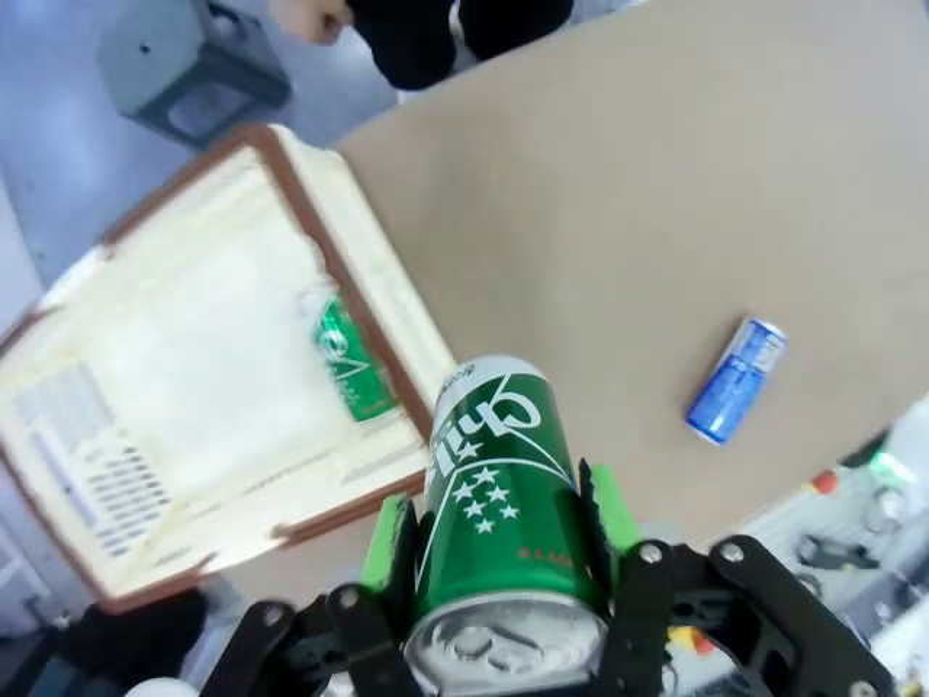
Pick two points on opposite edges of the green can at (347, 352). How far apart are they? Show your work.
Actual span ~ 13.0 cm
Edges: (315, 289), (378, 414)
Span in pixels = sqrt((378 - 315)**2 + (414 - 289)**2) = 140 px
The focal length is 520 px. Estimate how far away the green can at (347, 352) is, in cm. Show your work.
Depth = focal length * actual span / span in pixels = 520 * 13.0 / 140 = 48.3 cm
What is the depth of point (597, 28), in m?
0.433
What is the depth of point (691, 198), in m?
0.483
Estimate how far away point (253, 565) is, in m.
0.594
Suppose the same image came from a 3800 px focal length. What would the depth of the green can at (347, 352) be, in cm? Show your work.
Depth = focal length * actual span / span in pixels = 3800 * 13.0 / 140 = 352.9 cm
